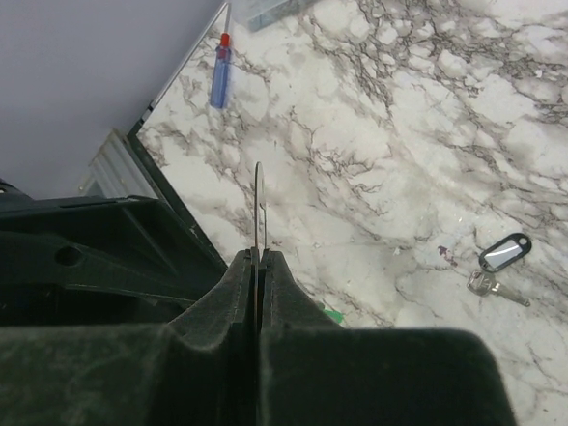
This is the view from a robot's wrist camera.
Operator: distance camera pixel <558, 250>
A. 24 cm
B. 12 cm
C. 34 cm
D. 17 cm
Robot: C.
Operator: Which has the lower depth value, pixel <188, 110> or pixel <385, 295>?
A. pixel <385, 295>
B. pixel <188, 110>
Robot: A.
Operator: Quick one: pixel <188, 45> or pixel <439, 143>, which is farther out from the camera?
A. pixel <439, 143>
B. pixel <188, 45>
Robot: B.
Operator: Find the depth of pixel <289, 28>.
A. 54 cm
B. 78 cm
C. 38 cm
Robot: A.
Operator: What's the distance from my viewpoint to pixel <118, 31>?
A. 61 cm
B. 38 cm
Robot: A.
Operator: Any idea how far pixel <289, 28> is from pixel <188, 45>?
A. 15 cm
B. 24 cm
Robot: B.
